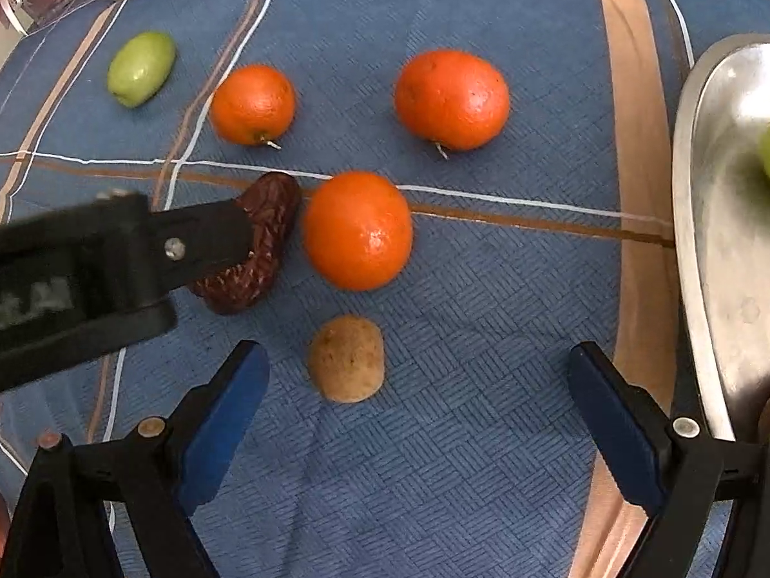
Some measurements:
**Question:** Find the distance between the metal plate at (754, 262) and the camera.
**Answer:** 11.5 centimeters

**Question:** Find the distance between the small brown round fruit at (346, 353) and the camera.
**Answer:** 11.0 centimeters

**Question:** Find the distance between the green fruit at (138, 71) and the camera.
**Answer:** 17.0 centimeters

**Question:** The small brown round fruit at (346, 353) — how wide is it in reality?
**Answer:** 2.3 centimeters

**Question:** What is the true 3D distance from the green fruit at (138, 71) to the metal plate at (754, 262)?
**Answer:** 31.5 centimeters

